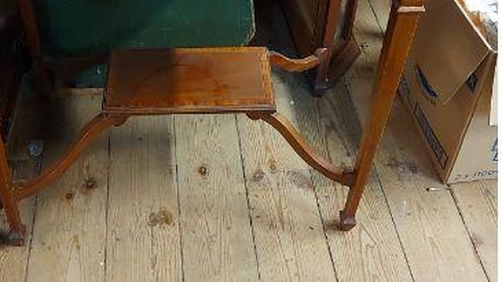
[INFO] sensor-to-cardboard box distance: 1.7 metres.
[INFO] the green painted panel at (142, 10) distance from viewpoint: 1.9 metres.
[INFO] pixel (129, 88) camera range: 1.7 metres.
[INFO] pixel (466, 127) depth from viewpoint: 1.7 metres.
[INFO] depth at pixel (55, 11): 1.9 metres.
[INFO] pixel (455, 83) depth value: 1.7 metres.
